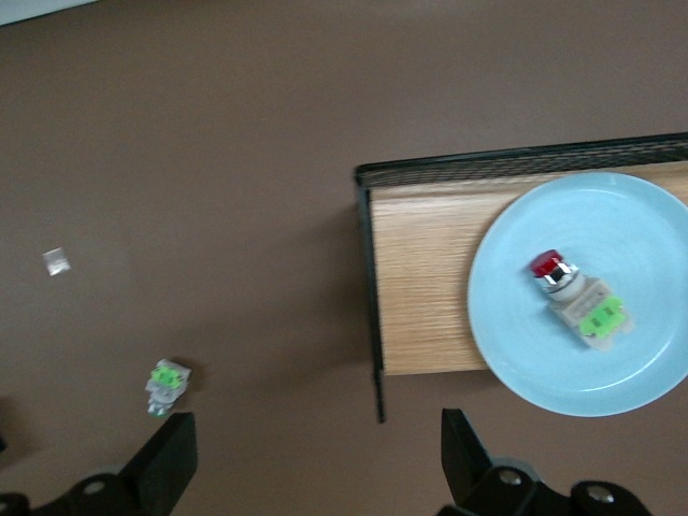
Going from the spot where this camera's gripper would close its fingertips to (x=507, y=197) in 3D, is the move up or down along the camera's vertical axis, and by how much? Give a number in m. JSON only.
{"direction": "up", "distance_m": 0.113}

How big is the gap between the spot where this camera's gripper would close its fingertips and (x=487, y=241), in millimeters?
201

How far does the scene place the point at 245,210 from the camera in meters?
0.497

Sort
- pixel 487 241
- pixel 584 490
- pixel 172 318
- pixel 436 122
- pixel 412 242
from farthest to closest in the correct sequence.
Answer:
1. pixel 172 318
2. pixel 436 122
3. pixel 412 242
4. pixel 487 241
5. pixel 584 490

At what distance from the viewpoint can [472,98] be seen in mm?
473

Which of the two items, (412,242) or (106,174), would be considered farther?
(106,174)

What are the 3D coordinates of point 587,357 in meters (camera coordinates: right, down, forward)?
(0.193, 0.076, 0.333)

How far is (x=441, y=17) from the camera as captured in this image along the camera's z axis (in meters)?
0.466

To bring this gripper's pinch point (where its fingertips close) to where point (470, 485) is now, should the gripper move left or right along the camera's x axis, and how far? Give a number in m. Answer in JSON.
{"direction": "right", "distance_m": 0.044}

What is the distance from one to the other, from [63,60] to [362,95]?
0.359 m

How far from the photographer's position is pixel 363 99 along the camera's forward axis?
0.480 meters

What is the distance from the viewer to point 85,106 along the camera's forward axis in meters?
0.496

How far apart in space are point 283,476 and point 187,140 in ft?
1.414

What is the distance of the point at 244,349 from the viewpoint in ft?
1.678

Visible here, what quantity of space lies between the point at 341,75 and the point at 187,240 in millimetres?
266

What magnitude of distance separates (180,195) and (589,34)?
50.4cm

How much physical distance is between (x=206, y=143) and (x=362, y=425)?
0.389m

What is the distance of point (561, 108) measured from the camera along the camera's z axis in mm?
469

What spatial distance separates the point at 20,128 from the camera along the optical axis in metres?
0.502

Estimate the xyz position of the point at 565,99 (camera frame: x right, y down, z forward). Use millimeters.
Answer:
(248, -185, 468)

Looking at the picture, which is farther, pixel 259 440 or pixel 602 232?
pixel 259 440

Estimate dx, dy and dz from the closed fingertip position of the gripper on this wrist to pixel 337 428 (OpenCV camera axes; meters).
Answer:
(-0.003, 0.143, 0.350)

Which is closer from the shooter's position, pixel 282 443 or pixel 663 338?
pixel 663 338

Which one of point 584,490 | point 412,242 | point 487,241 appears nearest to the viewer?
point 584,490

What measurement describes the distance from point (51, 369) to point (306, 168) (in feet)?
1.356

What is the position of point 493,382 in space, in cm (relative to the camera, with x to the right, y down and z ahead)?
(17.6, 14.4, 50.0)

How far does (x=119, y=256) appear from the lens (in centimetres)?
50.9
